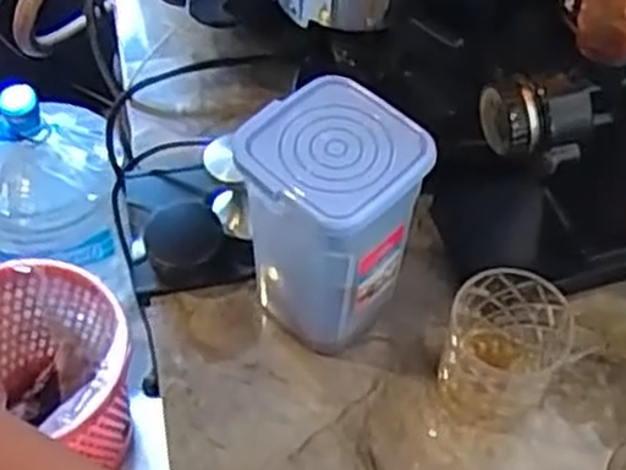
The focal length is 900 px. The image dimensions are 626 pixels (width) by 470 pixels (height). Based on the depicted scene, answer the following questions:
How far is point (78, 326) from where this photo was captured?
148.1cm

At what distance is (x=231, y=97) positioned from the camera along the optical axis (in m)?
0.853

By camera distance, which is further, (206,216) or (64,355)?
(64,355)

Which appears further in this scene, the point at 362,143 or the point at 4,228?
the point at 4,228

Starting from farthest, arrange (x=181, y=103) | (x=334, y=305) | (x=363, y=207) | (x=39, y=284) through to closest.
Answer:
1. (x=39, y=284)
2. (x=181, y=103)
3. (x=334, y=305)
4. (x=363, y=207)

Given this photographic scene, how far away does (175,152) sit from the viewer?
793 millimetres

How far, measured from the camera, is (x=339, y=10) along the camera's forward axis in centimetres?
68.8

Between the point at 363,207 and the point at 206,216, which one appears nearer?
the point at 363,207

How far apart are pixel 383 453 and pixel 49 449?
0.252 meters

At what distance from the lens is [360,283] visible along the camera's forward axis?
62.7cm

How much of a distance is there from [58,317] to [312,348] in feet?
2.904

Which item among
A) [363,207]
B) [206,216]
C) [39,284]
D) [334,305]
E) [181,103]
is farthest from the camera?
[39,284]

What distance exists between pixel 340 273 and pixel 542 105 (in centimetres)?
17.9

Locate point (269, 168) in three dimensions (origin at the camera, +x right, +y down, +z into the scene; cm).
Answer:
(-2.7, -4.2, 57.2)

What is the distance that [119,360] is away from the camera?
4.449ft

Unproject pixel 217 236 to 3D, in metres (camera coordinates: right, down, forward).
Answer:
(-0.076, 0.001, 0.721)

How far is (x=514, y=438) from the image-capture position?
0.665 metres

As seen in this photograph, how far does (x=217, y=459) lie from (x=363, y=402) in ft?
0.380

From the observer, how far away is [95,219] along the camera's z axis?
147.3 cm

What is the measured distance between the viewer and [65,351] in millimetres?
1497

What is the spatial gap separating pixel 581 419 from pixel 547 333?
0.261 ft

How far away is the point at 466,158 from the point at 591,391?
0.754 ft

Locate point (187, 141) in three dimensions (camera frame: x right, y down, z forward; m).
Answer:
(-0.111, -0.083, 0.797)
